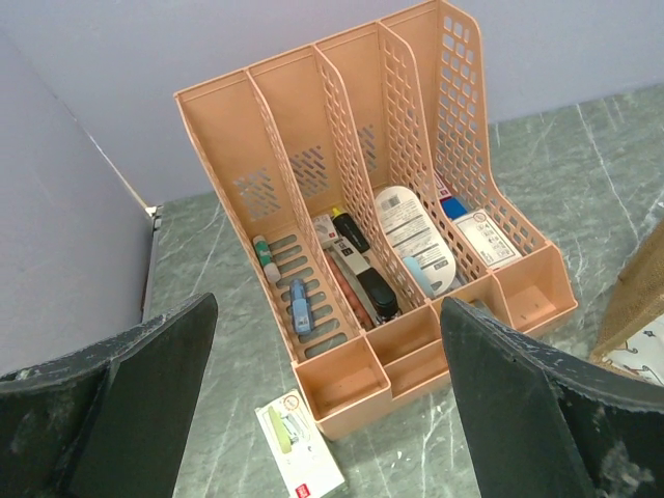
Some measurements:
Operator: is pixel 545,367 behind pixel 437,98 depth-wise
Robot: No
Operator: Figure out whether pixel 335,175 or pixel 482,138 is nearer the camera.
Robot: Pixel 482,138
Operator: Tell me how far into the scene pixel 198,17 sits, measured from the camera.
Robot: 51.3 cm
